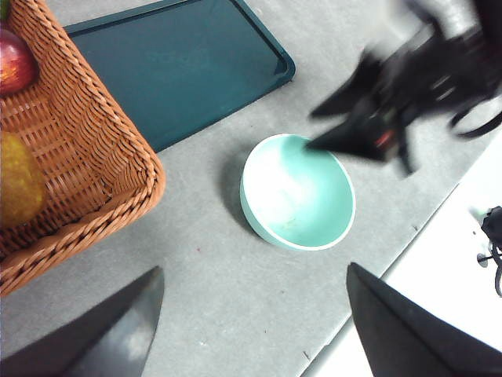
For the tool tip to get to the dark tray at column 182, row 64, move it 0.09 metres to the left, 0.06 metres up and 0.33 metres forward.
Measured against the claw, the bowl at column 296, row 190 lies right.
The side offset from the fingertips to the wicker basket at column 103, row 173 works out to 0.14 metres to the left.
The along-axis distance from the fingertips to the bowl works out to 0.28 metres.
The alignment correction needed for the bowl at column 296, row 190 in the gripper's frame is 0.04 metres to the right and 0.07 metres down.
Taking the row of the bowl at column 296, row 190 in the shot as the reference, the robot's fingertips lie below it.
